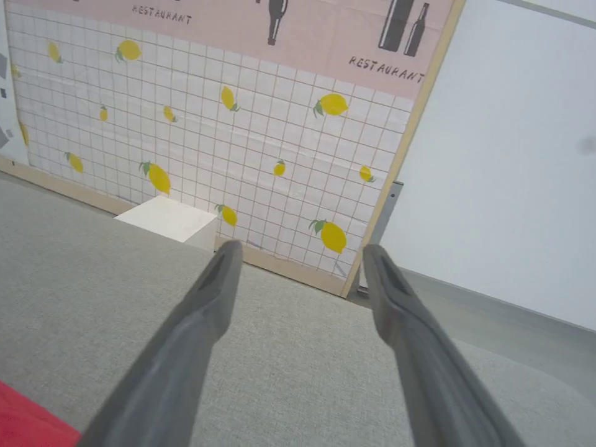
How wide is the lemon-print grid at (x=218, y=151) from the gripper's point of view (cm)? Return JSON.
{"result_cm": 47.4}

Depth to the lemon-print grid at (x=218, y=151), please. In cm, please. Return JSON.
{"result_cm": 90.4}

